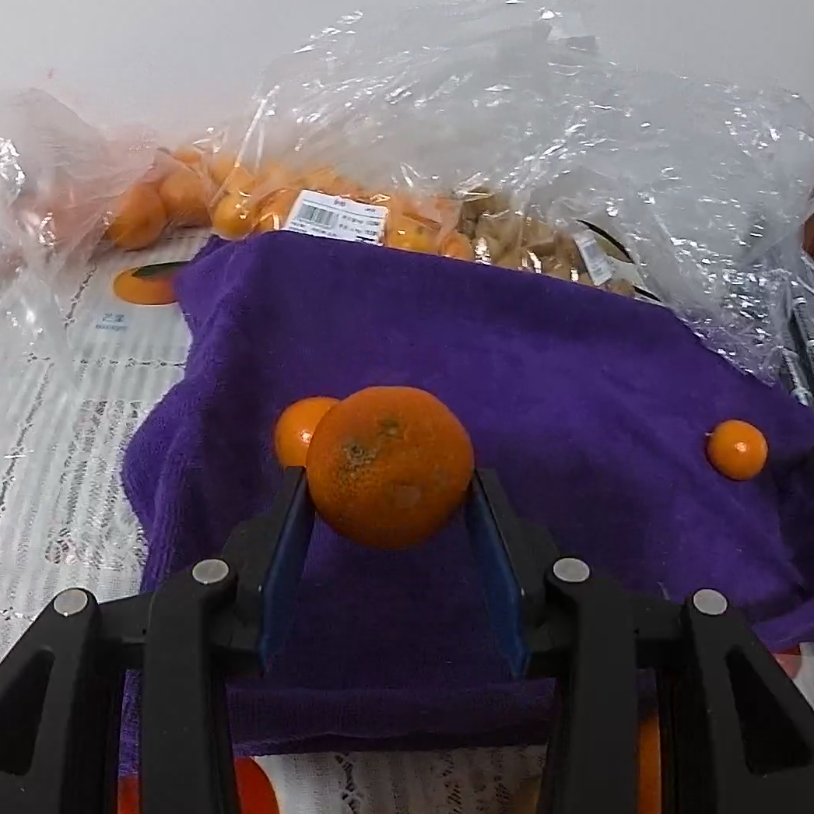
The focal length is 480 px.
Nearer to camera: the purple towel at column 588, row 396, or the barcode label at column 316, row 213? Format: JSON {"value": "purple towel"}
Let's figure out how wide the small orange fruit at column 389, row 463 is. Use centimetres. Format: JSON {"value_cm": 3.9}
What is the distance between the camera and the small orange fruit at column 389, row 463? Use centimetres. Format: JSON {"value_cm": 10.2}
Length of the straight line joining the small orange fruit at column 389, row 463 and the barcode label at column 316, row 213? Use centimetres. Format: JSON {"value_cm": 20.9}
